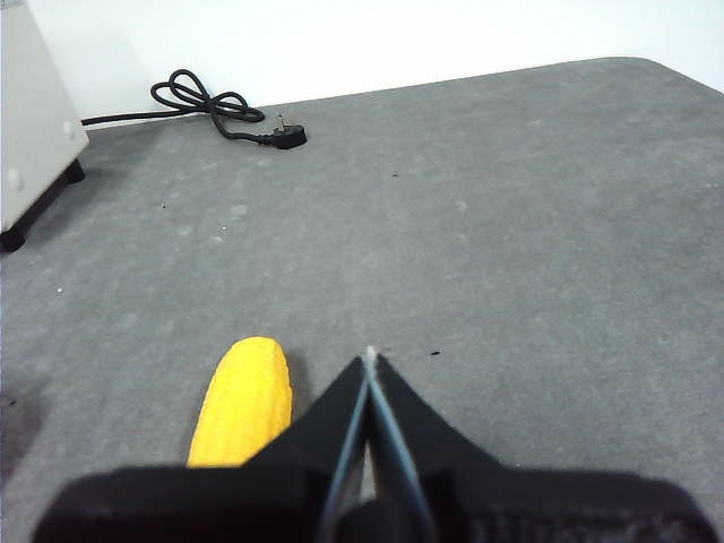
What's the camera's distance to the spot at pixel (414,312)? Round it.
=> Approximately 0.33m
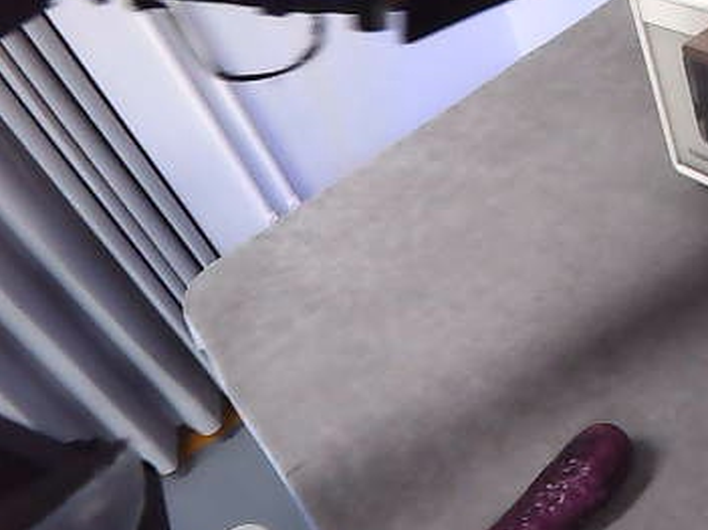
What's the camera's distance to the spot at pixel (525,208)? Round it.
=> Approximately 0.84m
